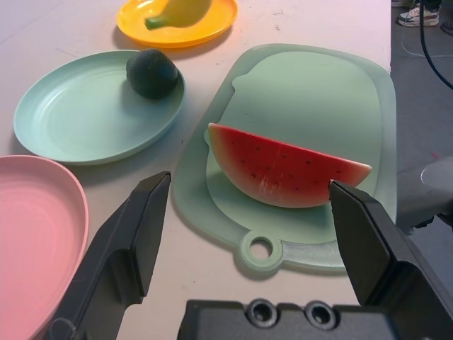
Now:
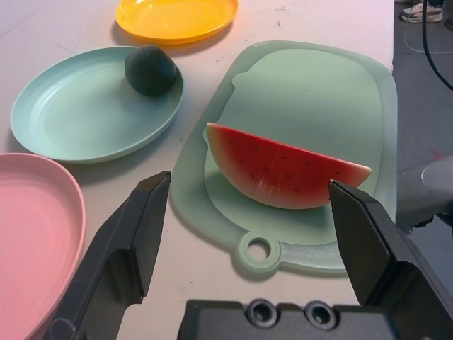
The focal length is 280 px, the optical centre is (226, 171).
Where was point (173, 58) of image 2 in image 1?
[174, 61]
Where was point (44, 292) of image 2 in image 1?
[48, 293]
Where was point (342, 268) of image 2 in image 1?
[343, 266]
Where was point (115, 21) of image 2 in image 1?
[116, 26]
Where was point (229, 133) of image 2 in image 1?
[231, 133]
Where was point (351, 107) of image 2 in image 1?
[350, 108]
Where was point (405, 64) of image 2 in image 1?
[403, 67]
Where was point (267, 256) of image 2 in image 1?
[269, 254]
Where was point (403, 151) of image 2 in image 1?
[403, 153]
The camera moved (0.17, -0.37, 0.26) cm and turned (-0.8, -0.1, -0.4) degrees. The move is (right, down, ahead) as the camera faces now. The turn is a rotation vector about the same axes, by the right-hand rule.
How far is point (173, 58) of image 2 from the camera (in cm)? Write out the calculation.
In image 1: (174, 61)
Lens distortion: small
With the camera's turn undone = (174, 61) rotated by (0.8, 0.1, 0.4) degrees = (175, 56)
Parallax in x = 175 − 173 = 2 px, too small to triangulate
Depth by eye ≈ 41.6 cm
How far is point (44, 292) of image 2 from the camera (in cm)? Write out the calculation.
In image 1: (48, 293)
Lens distortion: small
With the camera's turn undone = (48, 293) rotated by (0.8, 0.1, 0.4) degrees = (49, 287)
Parallax in x = 49 − 44 = 5 px, too small to triangulate
Depth by eye ≈ 22.1 cm
